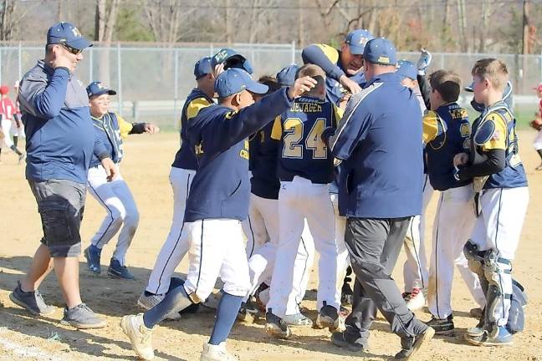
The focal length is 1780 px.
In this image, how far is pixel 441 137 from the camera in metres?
13.8

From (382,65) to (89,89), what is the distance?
5550 mm

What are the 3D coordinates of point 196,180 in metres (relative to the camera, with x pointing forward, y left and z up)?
(12.18, 0.51, 0.00)

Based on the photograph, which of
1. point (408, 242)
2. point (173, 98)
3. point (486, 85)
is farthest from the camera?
point (173, 98)

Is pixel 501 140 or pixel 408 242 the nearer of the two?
pixel 501 140

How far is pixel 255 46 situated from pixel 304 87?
50.5 metres

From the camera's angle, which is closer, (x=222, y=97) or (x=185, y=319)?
(x=222, y=97)

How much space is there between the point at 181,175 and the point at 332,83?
1.53m

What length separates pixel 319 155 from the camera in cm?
1370

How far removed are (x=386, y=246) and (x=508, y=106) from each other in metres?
1.60

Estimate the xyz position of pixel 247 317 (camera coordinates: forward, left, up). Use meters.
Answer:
(14.91, 0.20, -1.15)

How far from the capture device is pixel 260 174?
49.3 feet

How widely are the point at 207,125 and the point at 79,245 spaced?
2.64 m

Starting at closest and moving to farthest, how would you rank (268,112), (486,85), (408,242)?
(268,112), (486,85), (408,242)

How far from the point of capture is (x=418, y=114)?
41.3 ft

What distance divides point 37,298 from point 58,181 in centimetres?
159

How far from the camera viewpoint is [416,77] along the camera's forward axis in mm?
15703

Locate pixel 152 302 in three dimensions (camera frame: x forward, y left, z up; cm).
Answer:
(1476, 98, -102)

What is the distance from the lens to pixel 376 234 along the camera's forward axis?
1241 cm

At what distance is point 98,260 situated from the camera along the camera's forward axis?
1827 cm

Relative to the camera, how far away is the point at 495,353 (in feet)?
43.0

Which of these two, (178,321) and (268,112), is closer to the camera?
(268,112)

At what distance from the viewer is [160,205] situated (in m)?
27.6
